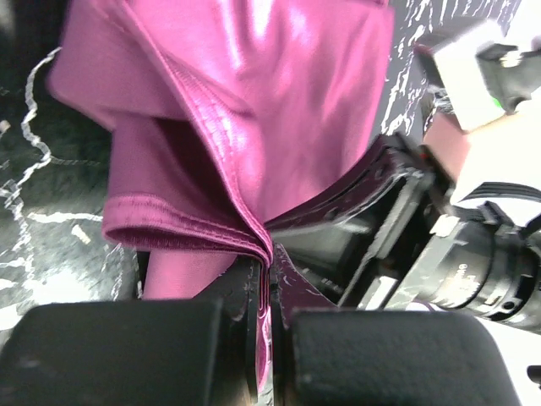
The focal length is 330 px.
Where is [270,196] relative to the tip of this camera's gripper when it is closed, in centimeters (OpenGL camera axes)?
(0.1, 2.5, -5.9)

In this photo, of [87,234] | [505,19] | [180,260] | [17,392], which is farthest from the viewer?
[505,19]

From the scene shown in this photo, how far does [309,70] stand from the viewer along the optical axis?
18.8cm

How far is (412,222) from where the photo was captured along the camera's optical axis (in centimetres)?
15.4

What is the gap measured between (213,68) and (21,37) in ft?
0.22

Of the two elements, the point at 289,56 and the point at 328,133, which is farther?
the point at 328,133

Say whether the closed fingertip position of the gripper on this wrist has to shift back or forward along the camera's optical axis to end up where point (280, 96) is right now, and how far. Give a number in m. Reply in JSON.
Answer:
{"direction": "forward", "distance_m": 0.033}

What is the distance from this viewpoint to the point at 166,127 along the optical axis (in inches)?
5.06

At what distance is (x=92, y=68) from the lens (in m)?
0.11

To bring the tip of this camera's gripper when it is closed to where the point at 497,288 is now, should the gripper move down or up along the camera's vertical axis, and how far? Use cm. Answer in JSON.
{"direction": "down", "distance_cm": 2.1}

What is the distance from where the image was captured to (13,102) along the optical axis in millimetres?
103

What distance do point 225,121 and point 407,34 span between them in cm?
20.3

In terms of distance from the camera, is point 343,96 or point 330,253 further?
point 343,96

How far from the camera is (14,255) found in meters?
0.12

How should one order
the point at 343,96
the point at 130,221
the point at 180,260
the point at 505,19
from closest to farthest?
the point at 130,221
the point at 180,260
the point at 343,96
the point at 505,19

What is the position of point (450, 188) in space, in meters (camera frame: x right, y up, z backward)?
(0.078, 0.008, -0.143)

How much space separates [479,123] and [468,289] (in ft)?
0.27

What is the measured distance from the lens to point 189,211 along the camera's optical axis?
0.404ft

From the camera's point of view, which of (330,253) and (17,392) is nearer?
(17,392)

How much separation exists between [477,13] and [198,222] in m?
0.37

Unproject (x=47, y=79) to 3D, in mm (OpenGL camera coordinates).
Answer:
(-74, 41, -107)

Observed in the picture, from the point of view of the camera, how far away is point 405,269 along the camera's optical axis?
15.4cm

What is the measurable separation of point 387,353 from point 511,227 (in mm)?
181

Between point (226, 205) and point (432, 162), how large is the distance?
0.10m

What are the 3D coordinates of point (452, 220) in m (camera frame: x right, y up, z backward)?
(0.074, -0.006, -0.134)

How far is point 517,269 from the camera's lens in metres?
0.16

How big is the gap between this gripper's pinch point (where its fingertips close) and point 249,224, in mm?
28
